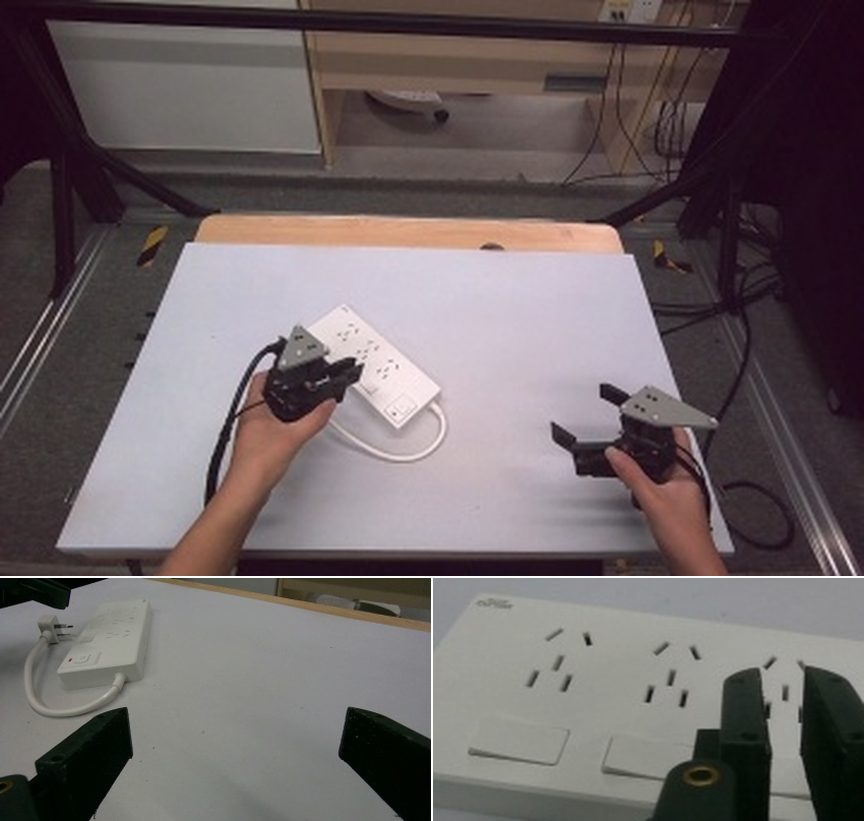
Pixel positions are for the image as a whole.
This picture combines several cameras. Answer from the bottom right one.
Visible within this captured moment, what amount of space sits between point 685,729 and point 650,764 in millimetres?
18

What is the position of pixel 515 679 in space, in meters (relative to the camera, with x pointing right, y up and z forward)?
(-0.047, 0.008, 0.175)

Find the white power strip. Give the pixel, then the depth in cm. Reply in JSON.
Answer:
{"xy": [609, 711], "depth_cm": 16.3}

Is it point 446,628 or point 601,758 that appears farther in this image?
point 446,628

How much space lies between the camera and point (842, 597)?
22.8 cm

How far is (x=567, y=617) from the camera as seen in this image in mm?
193

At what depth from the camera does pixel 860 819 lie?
7.3 cm

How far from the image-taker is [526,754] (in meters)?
0.155

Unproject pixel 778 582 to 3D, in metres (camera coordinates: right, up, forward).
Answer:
(0.073, 0.065, 0.237)

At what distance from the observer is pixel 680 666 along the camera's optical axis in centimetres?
17.3

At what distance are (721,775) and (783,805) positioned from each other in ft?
0.240

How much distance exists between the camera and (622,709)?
0.537 ft

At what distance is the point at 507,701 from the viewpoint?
169 millimetres

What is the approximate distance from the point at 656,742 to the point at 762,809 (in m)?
0.077

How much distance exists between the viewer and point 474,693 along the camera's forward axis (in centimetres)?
17.3

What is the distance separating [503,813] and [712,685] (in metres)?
0.086

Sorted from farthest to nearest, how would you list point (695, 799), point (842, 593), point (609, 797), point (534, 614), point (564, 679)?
point (842, 593) → point (534, 614) → point (564, 679) → point (609, 797) → point (695, 799)

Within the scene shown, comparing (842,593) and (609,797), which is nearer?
(609,797)
